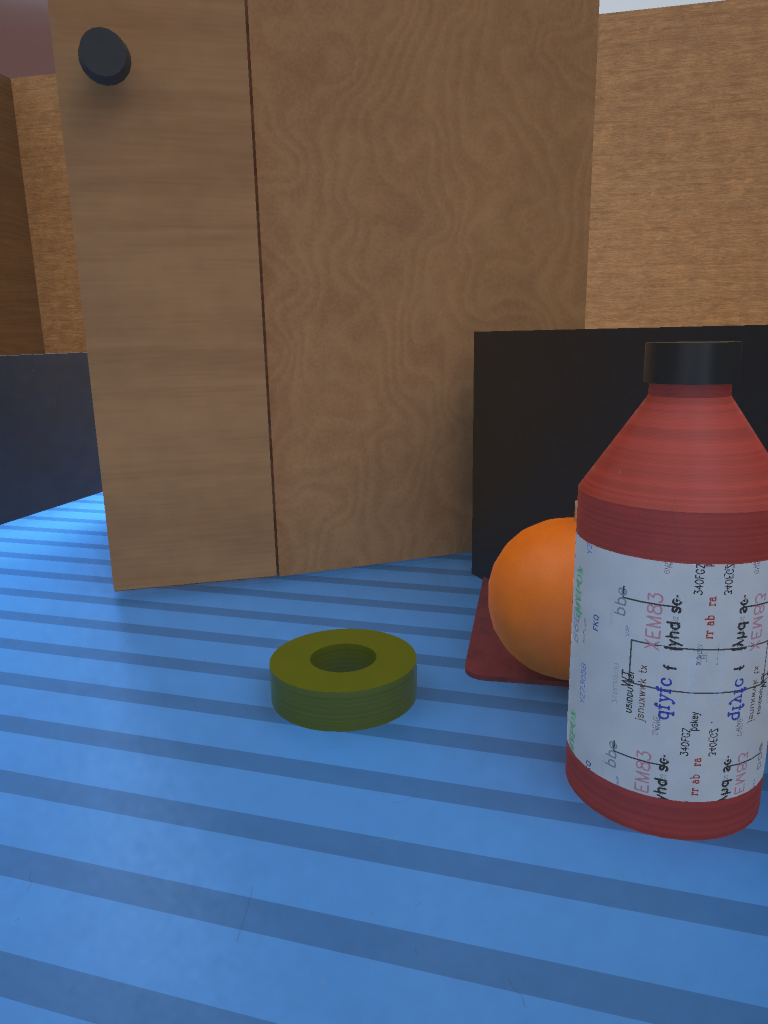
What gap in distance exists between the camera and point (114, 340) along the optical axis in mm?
453

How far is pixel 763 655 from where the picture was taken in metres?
0.237

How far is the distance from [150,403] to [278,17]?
0.248m

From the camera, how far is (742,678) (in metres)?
0.235

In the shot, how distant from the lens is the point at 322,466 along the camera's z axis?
20.21 inches

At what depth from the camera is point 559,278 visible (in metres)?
0.545

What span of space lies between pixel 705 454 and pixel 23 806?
272mm

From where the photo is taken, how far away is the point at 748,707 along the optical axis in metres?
0.239

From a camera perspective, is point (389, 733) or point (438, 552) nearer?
point (389, 733)

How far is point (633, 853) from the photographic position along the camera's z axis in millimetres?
242

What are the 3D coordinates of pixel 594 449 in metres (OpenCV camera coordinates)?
(0.114, -0.034, 0.395)

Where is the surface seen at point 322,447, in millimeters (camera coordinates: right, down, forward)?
(-43, -45, 510)

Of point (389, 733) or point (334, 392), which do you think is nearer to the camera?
point (389, 733)

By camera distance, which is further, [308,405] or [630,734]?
[308,405]

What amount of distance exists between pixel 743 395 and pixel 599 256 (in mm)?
3707

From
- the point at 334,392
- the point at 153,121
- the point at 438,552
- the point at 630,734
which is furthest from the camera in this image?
the point at 438,552

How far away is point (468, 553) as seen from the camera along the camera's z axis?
57.5cm

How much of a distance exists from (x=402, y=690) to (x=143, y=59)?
386 millimetres

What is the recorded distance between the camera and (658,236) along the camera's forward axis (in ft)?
11.794

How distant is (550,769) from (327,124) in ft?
1.329

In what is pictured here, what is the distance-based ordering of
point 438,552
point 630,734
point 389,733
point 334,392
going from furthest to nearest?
point 438,552, point 334,392, point 389,733, point 630,734

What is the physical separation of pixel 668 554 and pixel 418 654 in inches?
7.60

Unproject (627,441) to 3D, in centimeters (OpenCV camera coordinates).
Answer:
(8.2, -2.4, 24.4)
